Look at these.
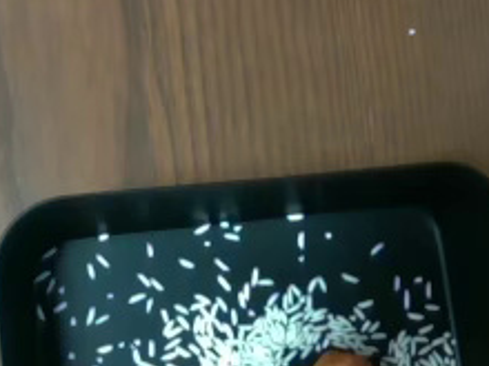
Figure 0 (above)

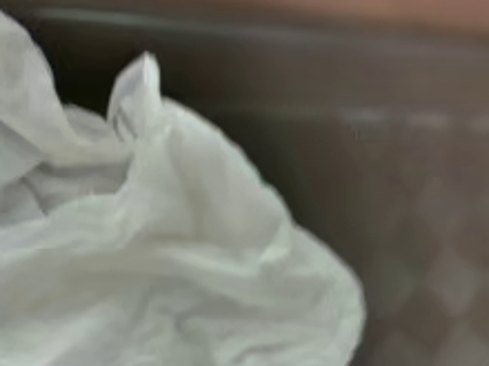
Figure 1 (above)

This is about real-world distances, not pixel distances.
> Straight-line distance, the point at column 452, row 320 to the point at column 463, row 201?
3.0 centimeters
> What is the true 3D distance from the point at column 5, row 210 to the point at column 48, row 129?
1.5 centimeters
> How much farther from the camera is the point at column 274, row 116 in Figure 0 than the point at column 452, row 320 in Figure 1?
13.6 centimeters
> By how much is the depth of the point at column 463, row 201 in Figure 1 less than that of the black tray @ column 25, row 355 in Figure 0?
7.4 centimeters
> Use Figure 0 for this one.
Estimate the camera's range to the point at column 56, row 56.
28.9 centimeters
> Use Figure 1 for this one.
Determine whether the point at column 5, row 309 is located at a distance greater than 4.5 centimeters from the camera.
yep
